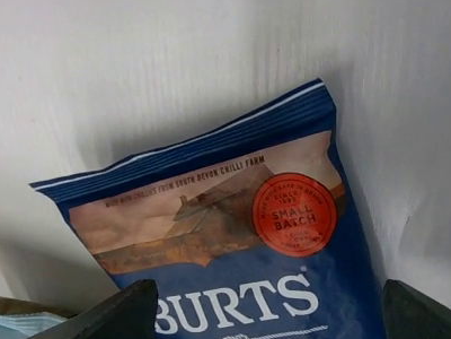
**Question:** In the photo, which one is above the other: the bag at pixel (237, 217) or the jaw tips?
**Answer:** In the photo, the bag at pixel (237, 217) is above the jaw tips.

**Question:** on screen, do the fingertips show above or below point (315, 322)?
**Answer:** In the image, the fingertips are above point (315, 322).

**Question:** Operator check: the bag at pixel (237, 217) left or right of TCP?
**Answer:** In the photo, the bag at pixel (237, 217) is found to the left of the gripper.

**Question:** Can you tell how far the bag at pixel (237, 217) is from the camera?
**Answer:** Looking through the camera, the bag at pixel (237, 217) is about 0.161 m away.

